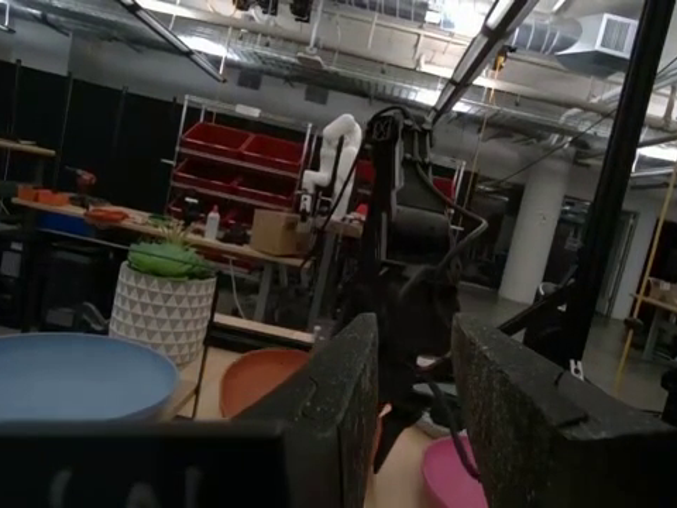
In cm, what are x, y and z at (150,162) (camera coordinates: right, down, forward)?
(-158.1, -76.9, 401.6)

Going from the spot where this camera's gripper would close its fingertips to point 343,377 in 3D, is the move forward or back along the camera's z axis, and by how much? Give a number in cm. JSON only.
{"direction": "back", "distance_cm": 3.5}

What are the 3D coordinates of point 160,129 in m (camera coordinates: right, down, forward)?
(-1.517, -1.070, 4.062)

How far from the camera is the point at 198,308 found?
67.3 centimetres

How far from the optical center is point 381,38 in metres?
4.224

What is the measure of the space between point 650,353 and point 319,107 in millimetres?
4229

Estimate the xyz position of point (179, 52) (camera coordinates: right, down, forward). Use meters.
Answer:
(-1.626, -2.077, 4.876)

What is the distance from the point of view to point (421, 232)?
0.448m

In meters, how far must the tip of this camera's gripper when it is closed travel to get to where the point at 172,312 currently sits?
0.601

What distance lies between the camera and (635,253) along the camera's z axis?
4460 mm

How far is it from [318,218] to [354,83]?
8.957 feet

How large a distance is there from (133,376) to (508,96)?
487.6cm

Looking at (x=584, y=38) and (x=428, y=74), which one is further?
(x=428, y=74)

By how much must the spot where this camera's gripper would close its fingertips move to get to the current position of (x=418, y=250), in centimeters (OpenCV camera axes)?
(5.9, -2.4, 33.9)

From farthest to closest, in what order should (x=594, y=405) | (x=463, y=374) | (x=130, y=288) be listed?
1. (x=130, y=288)
2. (x=463, y=374)
3. (x=594, y=405)

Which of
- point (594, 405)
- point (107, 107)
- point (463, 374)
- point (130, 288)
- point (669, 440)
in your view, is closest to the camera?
point (669, 440)

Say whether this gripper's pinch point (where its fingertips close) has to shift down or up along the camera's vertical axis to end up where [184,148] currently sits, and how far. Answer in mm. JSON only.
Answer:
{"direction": "up", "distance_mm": 900}

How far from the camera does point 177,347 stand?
66.1 centimetres

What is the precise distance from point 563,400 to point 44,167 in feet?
15.023

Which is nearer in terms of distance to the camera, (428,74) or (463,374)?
(463,374)

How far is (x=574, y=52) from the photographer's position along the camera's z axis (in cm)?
305.5

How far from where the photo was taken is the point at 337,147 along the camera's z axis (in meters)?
2.747

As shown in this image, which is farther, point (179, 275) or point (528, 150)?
point (528, 150)

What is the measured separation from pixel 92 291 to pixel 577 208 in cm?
461.3

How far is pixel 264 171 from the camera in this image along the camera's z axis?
12.886ft

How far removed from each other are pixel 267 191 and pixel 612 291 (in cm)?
360.8

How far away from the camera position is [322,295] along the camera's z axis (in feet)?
9.504
